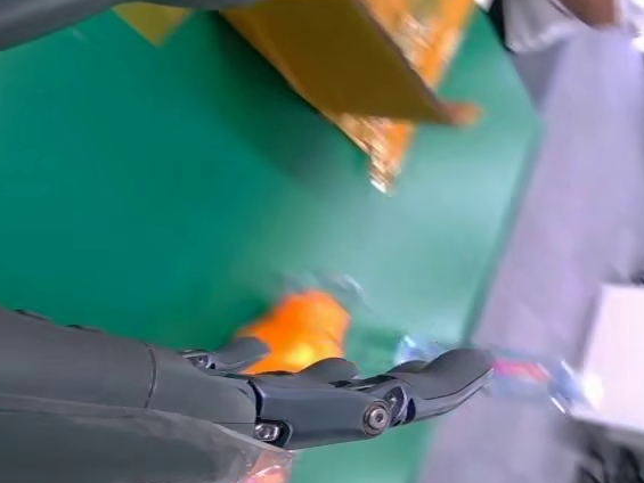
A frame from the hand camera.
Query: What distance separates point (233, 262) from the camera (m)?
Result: ~0.376 m.
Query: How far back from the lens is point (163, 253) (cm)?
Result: ~33.6 cm.
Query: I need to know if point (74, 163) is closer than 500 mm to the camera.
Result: Yes.
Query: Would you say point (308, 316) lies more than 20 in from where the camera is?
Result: No.
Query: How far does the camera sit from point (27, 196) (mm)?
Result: ~277 mm.
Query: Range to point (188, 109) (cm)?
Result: ~34.4 cm.
